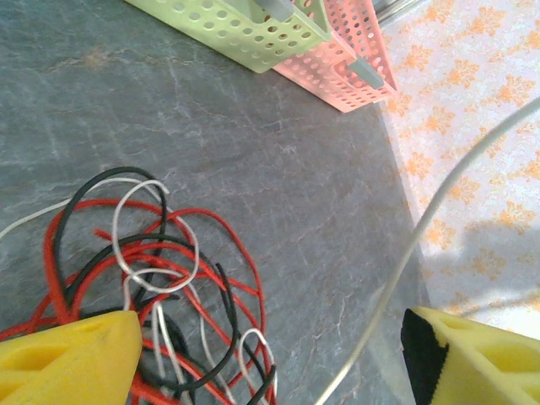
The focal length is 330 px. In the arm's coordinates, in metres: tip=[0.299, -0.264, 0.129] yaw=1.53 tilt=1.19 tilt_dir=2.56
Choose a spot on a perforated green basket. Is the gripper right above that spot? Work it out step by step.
Perforated green basket: pixel (240, 29)
Where the gripper would land: (85, 345)
Offset right in the picture ≈ 0.049 m
Offset up in the picture ≈ 0.243 m
Picture right, in the arm's axes = (cos(yaw), sin(yaw)) = (cos(1.53), sin(1.53)) = (0.041, 0.999)
Picture up, in the arm's axes = (-sin(yaw), cos(yaw)) = (-0.999, 0.041)
Move = offset right * picture right + offset up * picture up = 0.049 * (0.041, 0.999) + 0.243 * (-0.999, 0.041) = (-0.241, 0.059) m
Goal = tip + move = (0.299, -0.264) + (-0.241, 0.059) = (0.058, -0.205) m
Length of the move = sqrt((-0.241)^2 + 0.059^2) = 0.248 m
Lined up (within 0.02 m)? 0.248 >= 0.02, so no
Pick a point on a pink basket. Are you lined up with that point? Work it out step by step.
Pink basket: pixel (319, 69)
Where the gripper would land: (85, 345)
Offset right in the picture ≈ 0.172 m
Offset up in the picture ≈ 0.299 m
Picture right, in the arm's axes = (cos(yaw), sin(yaw)) = (cos(1.53), sin(1.53)) = (0.041, 0.999)
Picture up, in the arm's axes = (-sin(yaw), cos(yaw)) = (-0.999, 0.041)
Move = offset right * picture right + offset up * picture up = 0.172 * (0.041, 0.999) + 0.299 * (-0.999, 0.041) = (-0.292, 0.184) m
Goal = tip + move = (0.299, -0.264) + (-0.292, 0.184) = (0.007, -0.080) m
Length of the move = sqrt((-0.292)^2 + 0.184^2) = 0.345 m
Lined up (within 0.02 m)? 0.345 >= 0.02, so no
